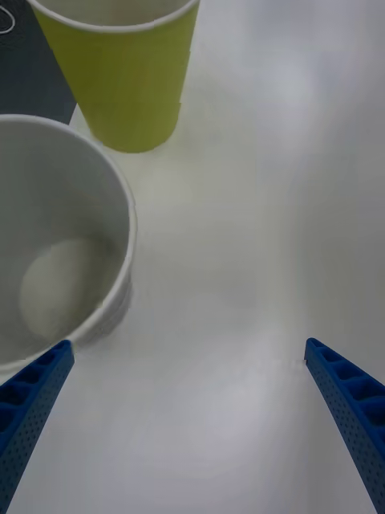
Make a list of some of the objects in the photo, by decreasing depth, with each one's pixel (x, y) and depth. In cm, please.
- white paper cup: [68, 216]; 41.4 cm
- yellow-green paper cup: [124, 63]; 34.9 cm

